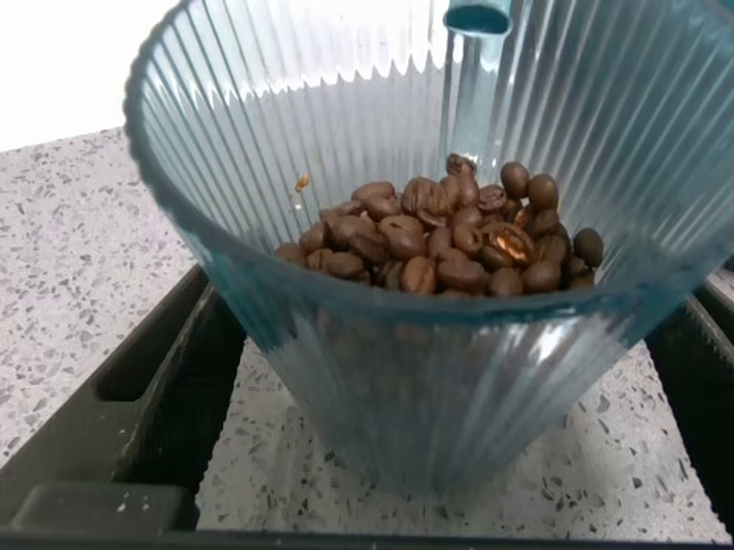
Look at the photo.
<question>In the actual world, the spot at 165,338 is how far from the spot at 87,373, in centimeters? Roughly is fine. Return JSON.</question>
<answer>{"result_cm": 9}</answer>
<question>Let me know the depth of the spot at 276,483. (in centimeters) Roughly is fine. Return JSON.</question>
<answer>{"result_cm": 14}</answer>
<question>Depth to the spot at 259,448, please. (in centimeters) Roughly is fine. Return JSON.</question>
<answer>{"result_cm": 14}</answer>
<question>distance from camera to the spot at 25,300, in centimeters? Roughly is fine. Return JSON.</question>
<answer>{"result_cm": 18}</answer>
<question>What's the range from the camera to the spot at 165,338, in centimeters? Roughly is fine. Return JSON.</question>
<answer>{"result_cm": 9}</answer>
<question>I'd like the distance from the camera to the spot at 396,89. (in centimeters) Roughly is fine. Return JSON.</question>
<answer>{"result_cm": 13}</answer>
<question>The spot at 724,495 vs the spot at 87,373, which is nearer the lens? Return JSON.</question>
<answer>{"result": "spot at 724,495"}</answer>
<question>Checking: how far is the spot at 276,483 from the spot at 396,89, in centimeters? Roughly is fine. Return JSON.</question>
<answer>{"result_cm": 11}</answer>
